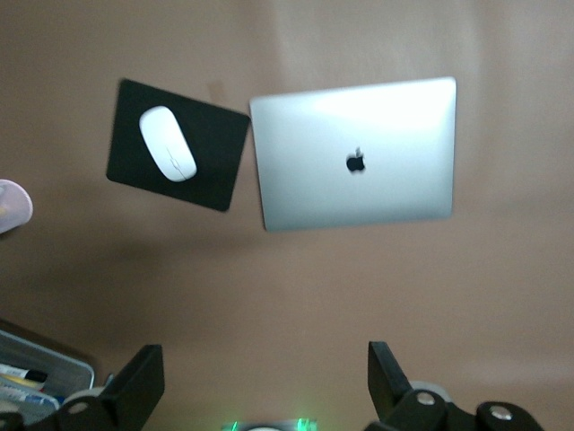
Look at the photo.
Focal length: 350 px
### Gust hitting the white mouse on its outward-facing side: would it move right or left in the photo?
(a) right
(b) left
(a) right

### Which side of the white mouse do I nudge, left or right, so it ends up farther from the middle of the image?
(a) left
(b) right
(b) right

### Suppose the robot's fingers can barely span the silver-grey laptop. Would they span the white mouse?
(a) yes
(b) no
(a) yes

